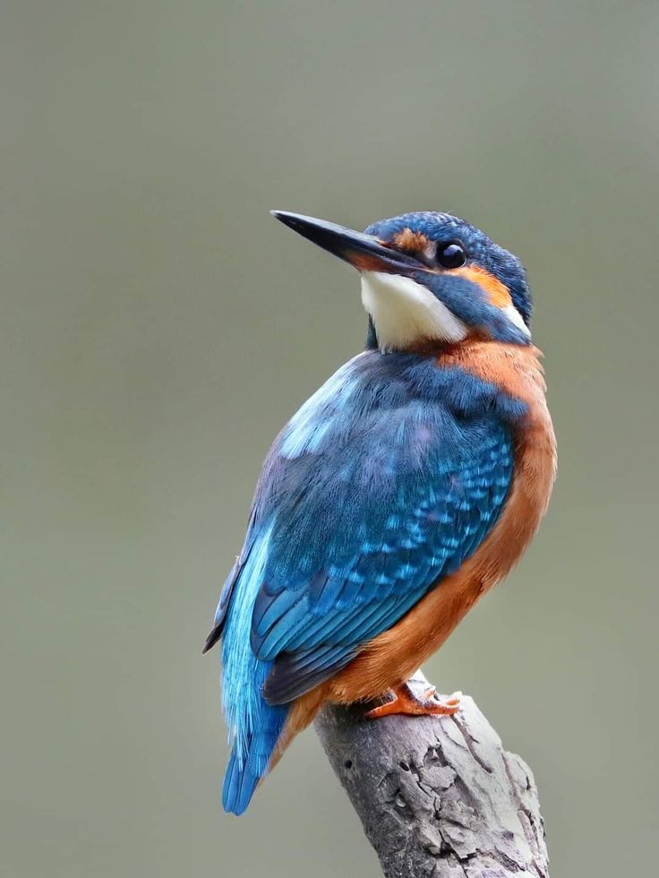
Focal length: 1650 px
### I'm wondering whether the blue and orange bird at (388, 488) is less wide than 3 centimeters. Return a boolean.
False

